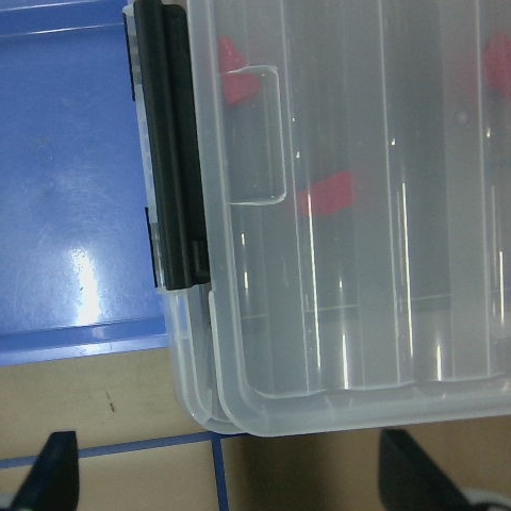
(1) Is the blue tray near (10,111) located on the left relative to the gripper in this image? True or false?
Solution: True.
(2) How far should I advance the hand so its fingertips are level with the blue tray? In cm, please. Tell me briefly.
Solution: 32.5 centimetres from the fingertips.
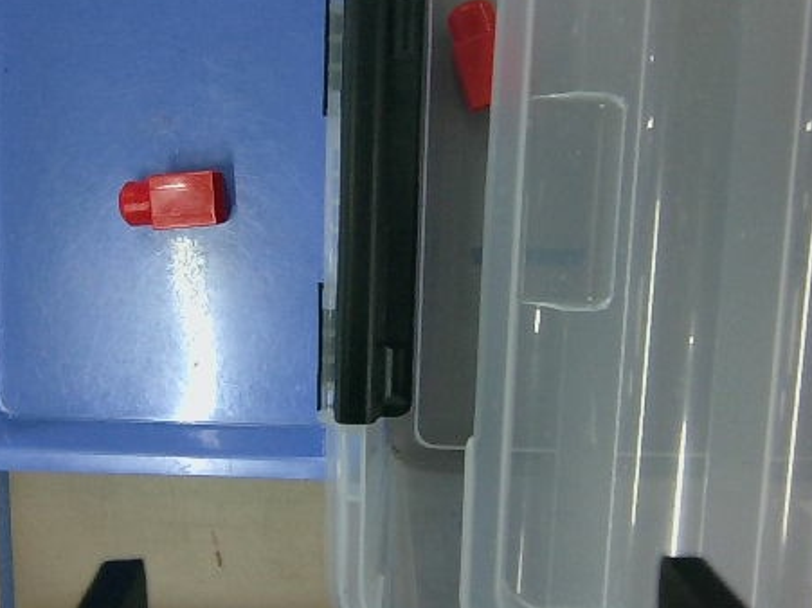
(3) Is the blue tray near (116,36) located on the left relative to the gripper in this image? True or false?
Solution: True.
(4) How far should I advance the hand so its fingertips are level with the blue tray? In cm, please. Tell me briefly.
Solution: 34.7 centimetres from the fingertips.
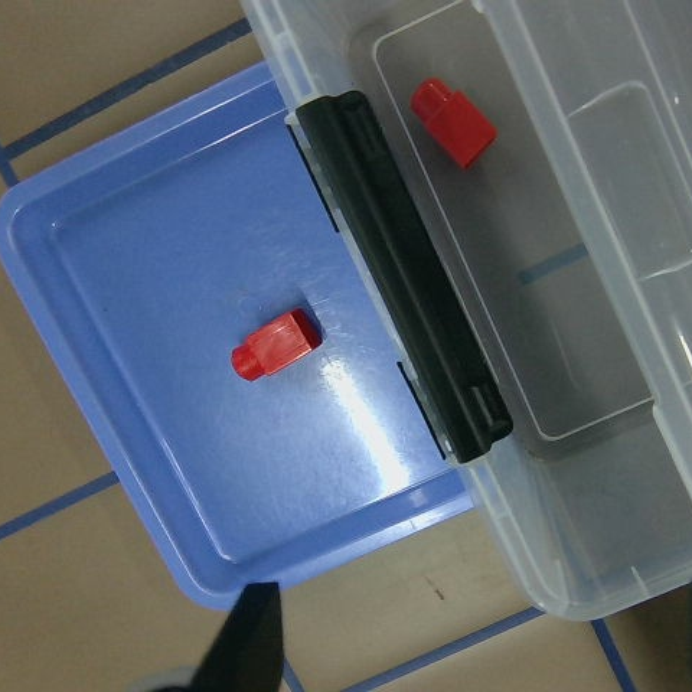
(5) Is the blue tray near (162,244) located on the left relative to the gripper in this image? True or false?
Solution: True.
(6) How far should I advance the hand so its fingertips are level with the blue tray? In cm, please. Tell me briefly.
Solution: 32.6 centimetres from the fingertips.
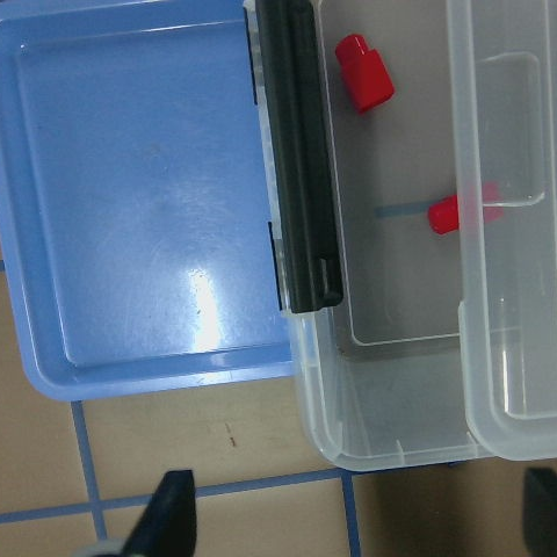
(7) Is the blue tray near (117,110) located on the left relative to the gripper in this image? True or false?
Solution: True.
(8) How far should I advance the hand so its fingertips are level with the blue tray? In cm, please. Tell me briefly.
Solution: 32.1 centimetres from the fingertips.
